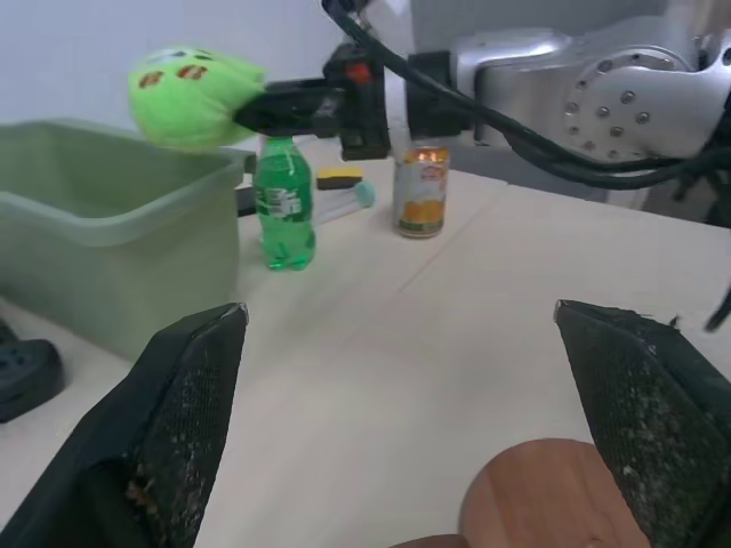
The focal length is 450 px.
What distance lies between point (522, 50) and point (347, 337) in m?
0.262

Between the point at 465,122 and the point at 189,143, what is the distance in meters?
0.161

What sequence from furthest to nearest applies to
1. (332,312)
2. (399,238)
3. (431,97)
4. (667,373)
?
1. (399,238)
2. (332,312)
3. (431,97)
4. (667,373)

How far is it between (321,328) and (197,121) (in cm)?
21.2

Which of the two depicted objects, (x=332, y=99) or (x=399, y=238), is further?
(x=399, y=238)

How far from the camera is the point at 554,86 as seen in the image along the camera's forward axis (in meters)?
0.212

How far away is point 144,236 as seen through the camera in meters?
0.281

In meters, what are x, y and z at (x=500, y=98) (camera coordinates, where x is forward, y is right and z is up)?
(0.225, 0.067, 0.089)

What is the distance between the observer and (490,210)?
0.608m

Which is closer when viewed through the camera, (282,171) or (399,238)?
(282,171)

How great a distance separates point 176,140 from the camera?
26.5cm

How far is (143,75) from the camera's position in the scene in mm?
252

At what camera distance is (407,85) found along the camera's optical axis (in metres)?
0.229

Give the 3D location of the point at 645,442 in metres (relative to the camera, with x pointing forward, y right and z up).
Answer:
(0.069, 0.043, -0.026)

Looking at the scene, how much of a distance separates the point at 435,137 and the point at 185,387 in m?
0.207

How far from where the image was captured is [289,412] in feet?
1.087

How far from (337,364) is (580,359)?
296 millimetres

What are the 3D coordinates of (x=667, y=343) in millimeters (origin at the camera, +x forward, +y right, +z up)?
(71, 48, -11)

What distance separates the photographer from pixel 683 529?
2.47 inches

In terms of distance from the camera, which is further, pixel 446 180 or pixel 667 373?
pixel 446 180

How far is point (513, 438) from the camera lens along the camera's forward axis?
0.306 meters

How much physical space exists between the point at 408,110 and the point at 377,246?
0.998 feet

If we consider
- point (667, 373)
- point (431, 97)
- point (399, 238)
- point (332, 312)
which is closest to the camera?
point (667, 373)
